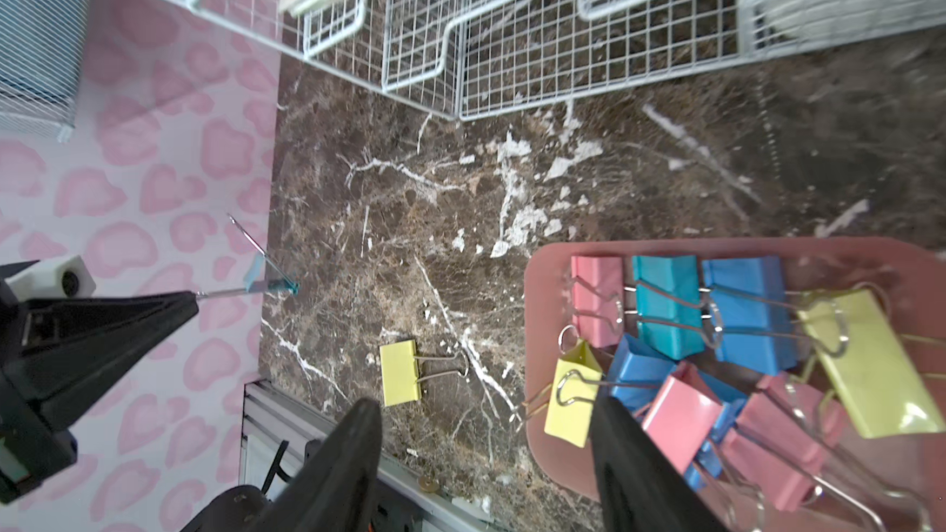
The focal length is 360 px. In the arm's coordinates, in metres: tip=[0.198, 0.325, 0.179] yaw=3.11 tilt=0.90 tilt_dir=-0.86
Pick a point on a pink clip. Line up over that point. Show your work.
Pink clip: at (598, 280)
Where the gripper would land: (653, 340)
Offset right in the picture ≈ -0.025 m
Offset up in the picture ≈ 0.031 m
Picture right, in the arm's axes = (cos(yaw), sin(yaw)) = (cos(3.11), sin(3.11)) = (-1.000, 0.032)
Picture up, in the arm's axes = (-sin(yaw), cos(yaw)) = (-0.032, -1.000)
Move = offset right · picture right + offset up · picture up = -0.025 · (-1.000, 0.032) + 0.031 · (-0.032, -1.000) = (0.024, -0.032) m
Goal = tip + move = (0.198, 0.325) + (0.024, -0.032) = (0.222, 0.293) m
Length of the move = √(0.024² + (-0.032)²) = 0.040 m
Lined up to begin with (within 0.02 m)? 0.040 ≥ 0.02, so no
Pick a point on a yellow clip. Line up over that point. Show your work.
Yellow clip: at (886, 399)
Where the gripper would land: (653, 340)
Offset right in the picture ≈ 0.089 m
Offset up in the picture ≈ -0.009 m
Picture right, in the arm's axes = (cos(yaw), sin(yaw)) = (cos(3.11), sin(3.11)) = (-1.000, 0.032)
Picture up, in the arm's axes = (-sin(yaw), cos(yaw)) = (-0.032, -1.000)
Move = offset right · picture right + offset up · picture up = 0.089 · (-1.000, 0.032) + (-0.009) · (-0.032, -1.000) = (-0.089, 0.012) m
Goal = tip + move = (0.198, 0.325) + (-0.089, 0.012) = (0.109, 0.337) m
Length of the move = √((-0.089)² + 0.012²) = 0.090 m
Lined up to begin with (within 0.02 m)? 0.090 ≥ 0.02, so no
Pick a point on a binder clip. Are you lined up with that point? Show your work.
Binder clip: at (400, 370)
Where the gripper would land: (653, 340)
Offset right in the picture ≈ -0.224 m
Offset up in the picture ≈ -0.050 m
Picture right, in the arm's axes = (cos(yaw), sin(yaw)) = (cos(3.11), sin(3.11)) = (-1.000, 0.032)
Picture up, in the arm's axes = (-sin(yaw), cos(yaw)) = (-0.032, -1.000)
Move = offset right · picture right + offset up · picture up = -0.224 · (-1.000, 0.032) + (-0.050) · (-0.032, -1.000) = (0.226, 0.043) m
Goal = tip + move = (0.198, 0.325) + (0.226, 0.043) = (0.424, 0.368) m
Length of the move = √(0.226² + 0.043²) = 0.230 m
Lined up (within 0.02 m)? 0.230 ≥ 0.02, so no
